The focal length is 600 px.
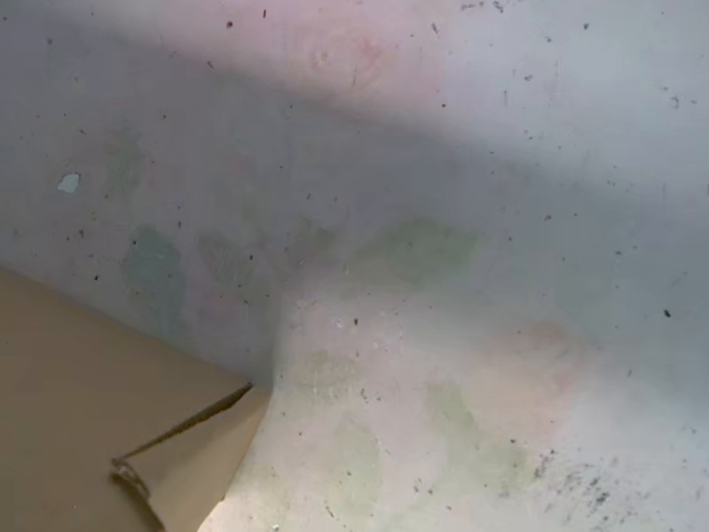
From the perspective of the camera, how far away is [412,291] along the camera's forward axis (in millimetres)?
278

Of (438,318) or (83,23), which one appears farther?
(83,23)

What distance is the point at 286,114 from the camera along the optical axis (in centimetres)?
29.1

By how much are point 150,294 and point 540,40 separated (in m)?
0.198

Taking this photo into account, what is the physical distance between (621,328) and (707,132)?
0.261 feet

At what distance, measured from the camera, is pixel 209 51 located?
296mm

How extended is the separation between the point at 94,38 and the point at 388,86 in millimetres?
148

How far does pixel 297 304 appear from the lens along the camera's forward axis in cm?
27.5

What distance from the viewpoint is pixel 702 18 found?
11.94 inches

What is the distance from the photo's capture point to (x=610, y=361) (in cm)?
27.6

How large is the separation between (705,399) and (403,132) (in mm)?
150

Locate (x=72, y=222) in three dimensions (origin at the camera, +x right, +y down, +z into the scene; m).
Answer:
(-0.139, -0.021, 0.278)

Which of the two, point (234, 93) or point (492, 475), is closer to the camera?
point (492, 475)

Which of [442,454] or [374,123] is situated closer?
[442,454]

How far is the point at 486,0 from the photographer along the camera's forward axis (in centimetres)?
30.3

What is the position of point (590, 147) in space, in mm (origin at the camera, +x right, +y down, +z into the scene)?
(89, -44, 292)

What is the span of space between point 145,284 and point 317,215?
0.279 ft

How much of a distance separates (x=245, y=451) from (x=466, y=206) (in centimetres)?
13.6

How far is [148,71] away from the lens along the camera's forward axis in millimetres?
293

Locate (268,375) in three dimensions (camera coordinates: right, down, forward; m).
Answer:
(-0.039, 0.046, 0.268)

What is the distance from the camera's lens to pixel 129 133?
28.7cm
